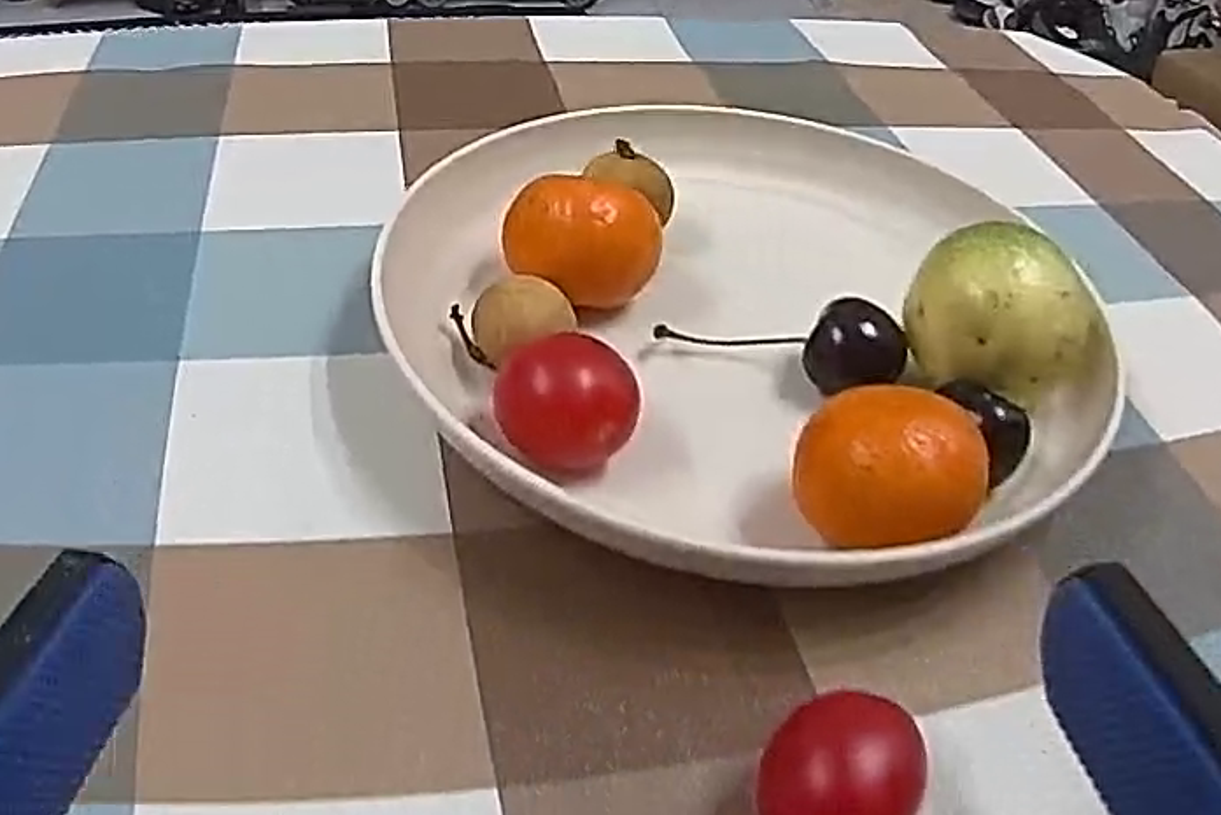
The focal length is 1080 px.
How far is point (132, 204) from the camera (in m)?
0.33
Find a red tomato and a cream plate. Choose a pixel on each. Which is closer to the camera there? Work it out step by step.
Red tomato: pixel (563, 396), depth ~ 23.0 cm
Cream plate: pixel (796, 184), depth ~ 34.7 cm
Comparison: 23.0 < 34.7
Answer: red tomato
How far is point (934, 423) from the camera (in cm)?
21.3
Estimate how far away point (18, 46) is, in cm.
42.7
